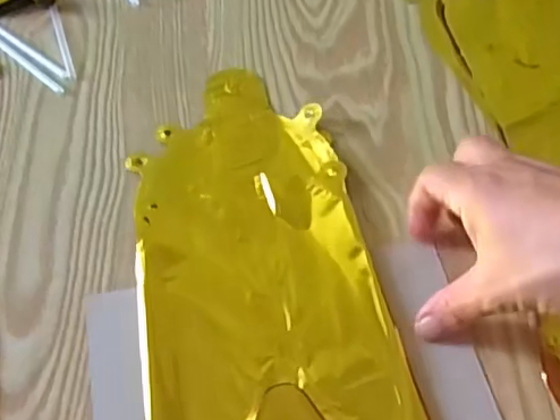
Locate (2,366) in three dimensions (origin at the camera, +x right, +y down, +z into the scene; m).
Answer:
(-0.142, 0.080, 0.339)

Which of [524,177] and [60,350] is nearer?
[524,177]

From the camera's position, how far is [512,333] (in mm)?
358

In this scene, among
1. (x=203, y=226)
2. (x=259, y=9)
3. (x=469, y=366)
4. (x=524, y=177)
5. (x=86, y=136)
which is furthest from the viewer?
(x=259, y=9)

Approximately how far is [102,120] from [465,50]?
0.811 ft

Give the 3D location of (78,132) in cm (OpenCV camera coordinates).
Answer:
(-12.8, -4.9, 43.0)

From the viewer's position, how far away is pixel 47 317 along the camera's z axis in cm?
35.5

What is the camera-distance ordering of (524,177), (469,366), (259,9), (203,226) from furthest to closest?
(259,9) → (203,226) → (469,366) → (524,177)

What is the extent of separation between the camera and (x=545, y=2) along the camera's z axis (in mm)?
493

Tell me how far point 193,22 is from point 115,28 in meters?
0.056

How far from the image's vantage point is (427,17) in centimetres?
49.2

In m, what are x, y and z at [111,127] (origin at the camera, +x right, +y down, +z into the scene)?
(-0.108, -0.052, 0.433)

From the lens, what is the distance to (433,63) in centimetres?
46.7

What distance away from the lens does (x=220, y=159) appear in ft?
1.357

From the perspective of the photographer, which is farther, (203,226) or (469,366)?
(203,226)

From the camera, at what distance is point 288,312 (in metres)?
0.358

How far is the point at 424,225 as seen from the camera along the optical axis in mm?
375

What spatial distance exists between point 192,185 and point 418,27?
0.670 feet

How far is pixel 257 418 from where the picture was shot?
32.2cm

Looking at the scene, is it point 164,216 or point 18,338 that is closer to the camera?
point 18,338

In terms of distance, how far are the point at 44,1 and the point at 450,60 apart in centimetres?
29.0

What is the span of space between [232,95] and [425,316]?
194mm
